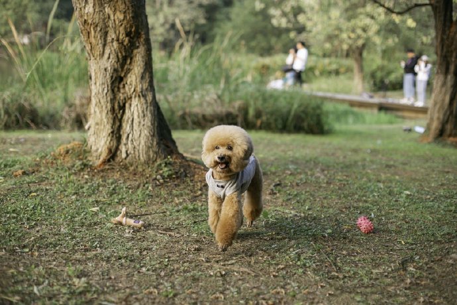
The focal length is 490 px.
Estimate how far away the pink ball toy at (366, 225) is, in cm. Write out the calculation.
Edge pixels: (364, 216), (364, 233)
True size ≈ 16.1 cm
Size in pixels = 233 - 216 = 17 px
Distance = focal length × true size / size in pixels = 490 × 16.1 / 17 = 464.1 cm
